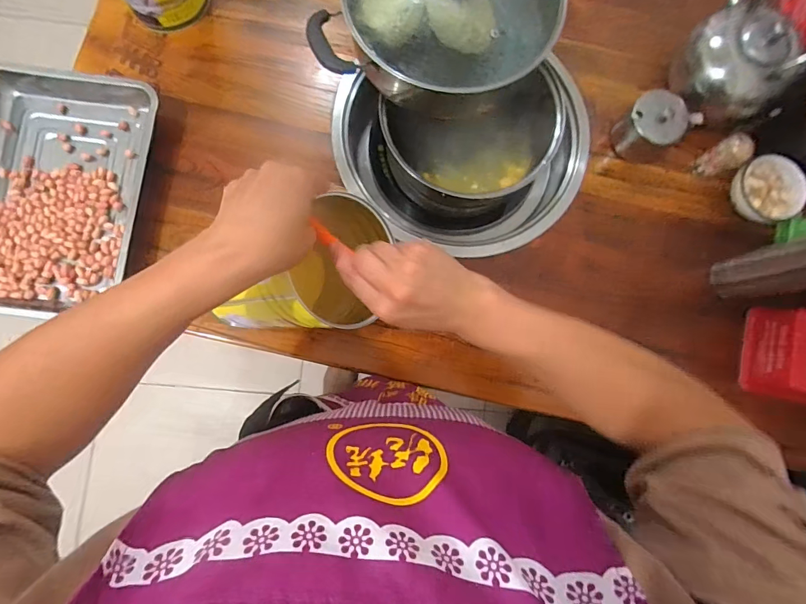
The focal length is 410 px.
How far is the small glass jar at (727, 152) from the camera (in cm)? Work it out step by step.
Edge pixels: (694, 173), (749, 135)
Actual size ≈ 9.9 cm
Size in pixels = √((749 - 694)² + (173 - 135)²) = 67 px
Distance = focal length · actual size / size in pixels = 410 · 9.9 / 67 = 60.6 cm
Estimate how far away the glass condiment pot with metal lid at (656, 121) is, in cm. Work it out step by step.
Edge pixels: (614, 156), (683, 100)
Actual size ≈ 13.3 cm
Size in pixels = √((683 - 614)² + (156 - 100)²) = 89 px
Distance = focal length · actual size / size in pixels = 410 · 13.3 / 89 = 61.3 cm
